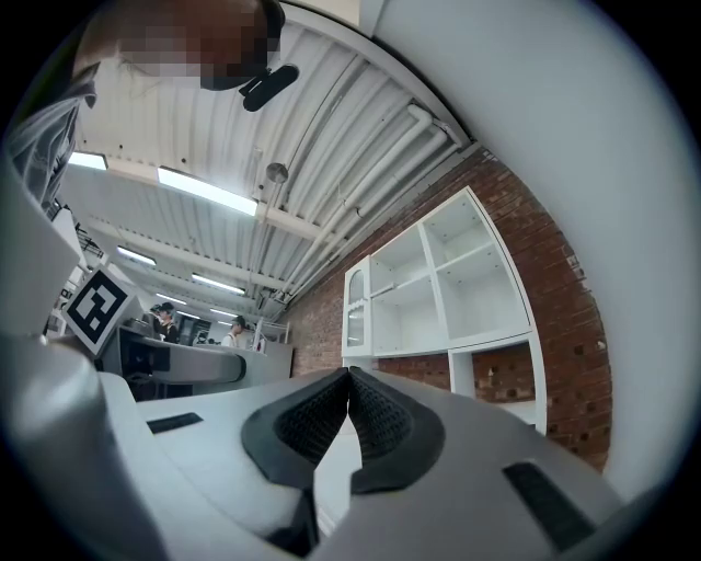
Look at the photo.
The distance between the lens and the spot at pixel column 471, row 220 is 73.1 centimeters.
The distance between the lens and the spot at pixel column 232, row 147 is 116.6 centimeters.
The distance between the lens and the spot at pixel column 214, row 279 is 316.6 centimeters.
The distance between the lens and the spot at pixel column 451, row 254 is 69.7 centimeters.
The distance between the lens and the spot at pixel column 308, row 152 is 133.6 centimeters.
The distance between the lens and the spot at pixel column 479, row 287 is 67.2 centimeters.
